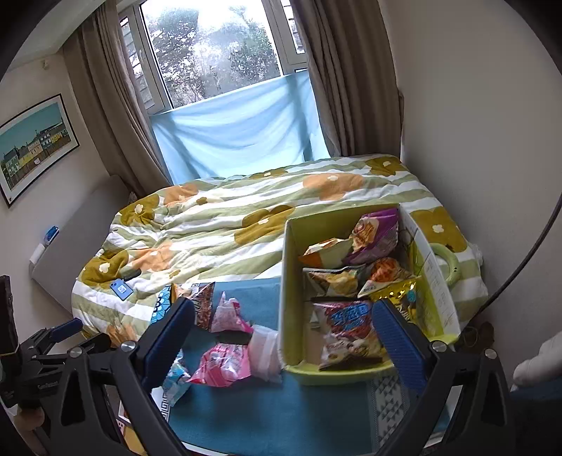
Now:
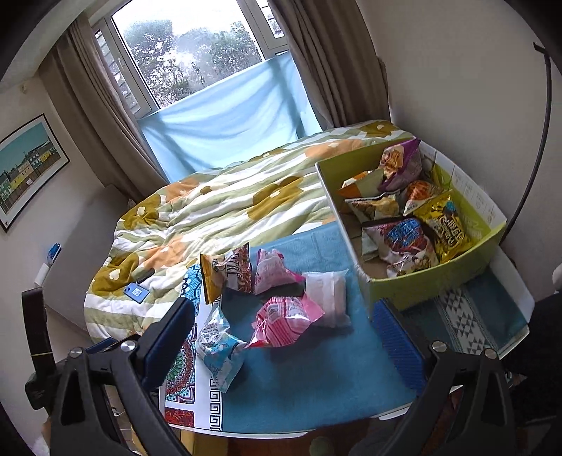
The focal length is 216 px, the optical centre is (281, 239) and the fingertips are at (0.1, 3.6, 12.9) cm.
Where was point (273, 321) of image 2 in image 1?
[211, 367]
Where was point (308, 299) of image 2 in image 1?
[249, 353]
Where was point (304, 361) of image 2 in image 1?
[237, 401]
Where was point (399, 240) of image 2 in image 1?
[342, 324]
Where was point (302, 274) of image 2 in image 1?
[252, 326]
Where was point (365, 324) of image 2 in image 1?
[294, 386]
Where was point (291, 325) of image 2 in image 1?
[223, 375]
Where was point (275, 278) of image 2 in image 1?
[227, 325]
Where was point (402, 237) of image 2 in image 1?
[345, 321]
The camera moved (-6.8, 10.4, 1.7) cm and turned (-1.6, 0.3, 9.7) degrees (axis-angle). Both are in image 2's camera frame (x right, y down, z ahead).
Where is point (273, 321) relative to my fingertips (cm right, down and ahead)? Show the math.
Match in image 1: (211, 367)
Lens distortion: too large to triangulate
Depth by eye ~ 28.0 cm
Right of the camera ~ -1.1 cm
Down from the camera ~ 11.2 cm
From the fingertips = (right, down, depth) - fingertips = (-1.1, 11.2, 28.0) - (0.1, 3.6, 12.9) = (-1.2, 7.6, 15.1) cm
Would the fingertips close on that exact spot? no
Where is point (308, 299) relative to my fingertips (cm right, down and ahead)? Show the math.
Match in image 1: (249, 353)
Lens distortion: too large to triangulate
Depth by eye ~ 32.0 cm
Right of the camera ~ 4.2 cm
Down from the camera ~ 9.2 cm
From the fingertips = (right, down, depth) - fingertips = (4.2, 9.2, 32.0) - (0.1, 3.6, 12.9) = (4.1, 5.6, 19.1) cm
Would the fingertips close on that exact spot? no
